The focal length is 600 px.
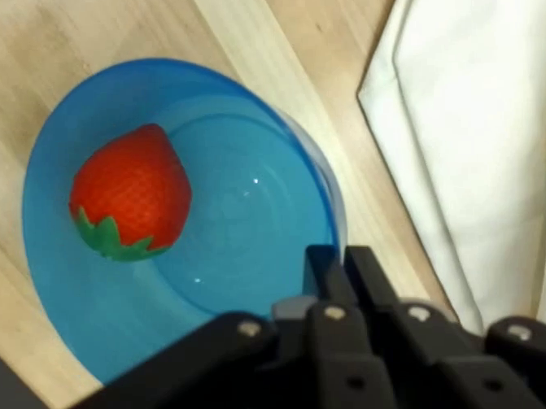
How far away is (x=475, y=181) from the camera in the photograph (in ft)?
0.996

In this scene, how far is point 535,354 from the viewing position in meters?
0.115

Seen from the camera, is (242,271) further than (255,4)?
No

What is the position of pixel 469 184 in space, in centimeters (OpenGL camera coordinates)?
(9.8, 0.9, -30.4)

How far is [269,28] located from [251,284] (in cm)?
11.6

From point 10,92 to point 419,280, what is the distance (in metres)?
0.224

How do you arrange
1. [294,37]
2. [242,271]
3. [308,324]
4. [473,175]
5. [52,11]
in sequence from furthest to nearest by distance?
[473,175] → [294,37] → [52,11] → [242,271] → [308,324]

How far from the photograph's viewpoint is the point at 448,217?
1.010 feet

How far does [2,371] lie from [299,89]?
0.732ft

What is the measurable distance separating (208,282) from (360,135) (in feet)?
0.360

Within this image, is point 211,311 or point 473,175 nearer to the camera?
point 211,311

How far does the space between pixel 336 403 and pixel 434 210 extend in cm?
23.2

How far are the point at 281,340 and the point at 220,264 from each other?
0.110 meters

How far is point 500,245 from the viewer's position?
1.033 feet

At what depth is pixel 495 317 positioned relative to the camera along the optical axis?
1.075 ft

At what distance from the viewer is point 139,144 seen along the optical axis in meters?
0.204

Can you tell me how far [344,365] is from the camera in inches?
3.94

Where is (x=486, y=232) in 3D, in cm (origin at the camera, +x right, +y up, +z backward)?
(10.9, -1.5, -31.3)

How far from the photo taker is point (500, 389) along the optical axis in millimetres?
97

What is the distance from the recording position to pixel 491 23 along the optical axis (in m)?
0.280

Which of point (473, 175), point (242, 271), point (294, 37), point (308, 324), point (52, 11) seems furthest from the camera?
point (473, 175)

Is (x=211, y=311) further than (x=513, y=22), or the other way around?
(x=513, y=22)

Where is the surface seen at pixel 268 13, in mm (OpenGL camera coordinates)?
(-2, 84, -266)
